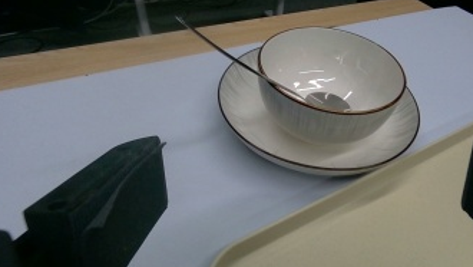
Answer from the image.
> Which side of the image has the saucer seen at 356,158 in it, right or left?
right
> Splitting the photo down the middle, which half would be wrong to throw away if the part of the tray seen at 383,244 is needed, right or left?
right
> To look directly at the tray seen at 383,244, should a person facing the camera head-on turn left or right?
left
